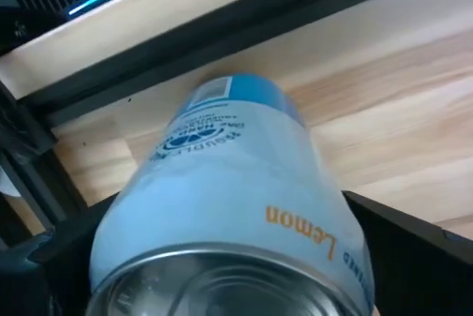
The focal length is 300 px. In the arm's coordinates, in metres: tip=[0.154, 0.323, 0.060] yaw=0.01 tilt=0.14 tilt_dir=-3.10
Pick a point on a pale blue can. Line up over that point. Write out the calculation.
Pale blue can: pixel (226, 212)
Going straight down, the gripper lands at: (244, 144)
Error right in the image ≈ 0.000 m
Error up in the image ≈ 0.027 m (as if seen from straight overhead; perspective puts the point's pixel below the landing spot)
Image right, in the arm's axes = (cos(yaw), sin(yaw)) = (cos(0.01), sin(0.01)) = (1.000, 0.010)
Image up, in the arm's axes = (-sin(yaw), cos(yaw)) = (-0.010, 1.000)
Move = error right × image right + error up × image up = 0.000 × (1.000, 0.010) + 0.027 × (-0.010, 1.000) = (0.000, 0.027) m
New position = tip + move = (0.154, 0.323) + (0.000, 0.027) = (0.154, 0.350) m
Length of the move = √(0.000² + 0.027²) = 0.027 m
Lined up already (within 0.02 m)? 0.027 ≥ 0.02, so no
